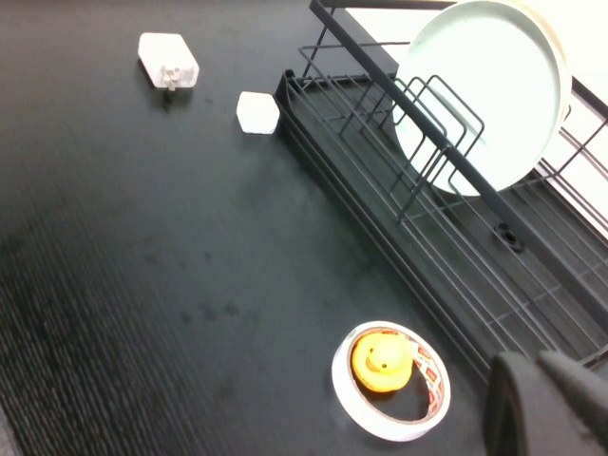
- Given the spot at pixel (x=212, y=145) and the spot at pixel (x=153, y=207), return the one closer to the camera.
- The spot at pixel (x=153, y=207) is nearer the lens.
- Is the gap between the camera and the spot at pixel (x=516, y=50) smaller than 14 inches? Answer yes or no.
- no
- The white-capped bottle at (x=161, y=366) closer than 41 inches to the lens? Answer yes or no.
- There isn't a white-capped bottle in this view.
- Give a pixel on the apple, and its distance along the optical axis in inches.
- I can't spot any apple.
- From the camera's viewpoint, is the spot at pixel (x=176, y=342) closer in than the rack at (x=446, y=237)? Answer yes or no.
- yes
